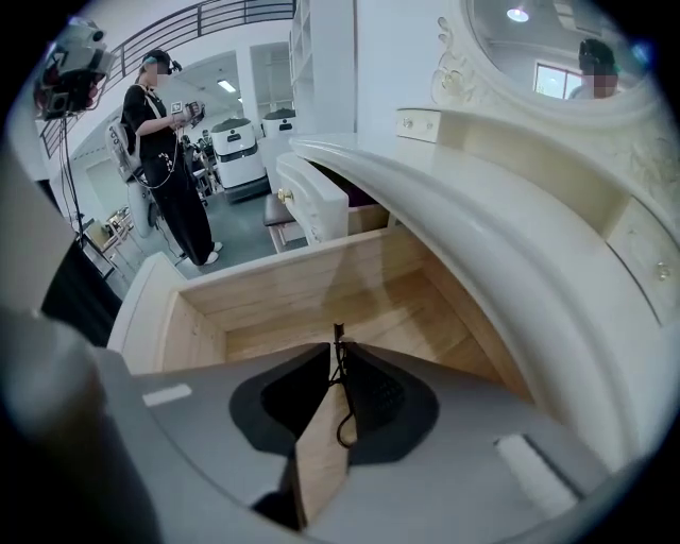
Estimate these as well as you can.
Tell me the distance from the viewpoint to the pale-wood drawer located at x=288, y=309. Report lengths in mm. That's 156 millimeters.
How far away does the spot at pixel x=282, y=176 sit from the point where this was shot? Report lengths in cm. 30.5 centimeters or so.
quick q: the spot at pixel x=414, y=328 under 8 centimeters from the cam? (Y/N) N
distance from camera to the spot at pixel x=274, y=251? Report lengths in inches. I'd estimate 48.2 inches.
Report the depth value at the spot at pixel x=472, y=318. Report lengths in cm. The depth is 14.3 centimeters.
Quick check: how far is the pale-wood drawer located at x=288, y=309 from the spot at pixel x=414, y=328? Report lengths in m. Approximately 0.133 meters.
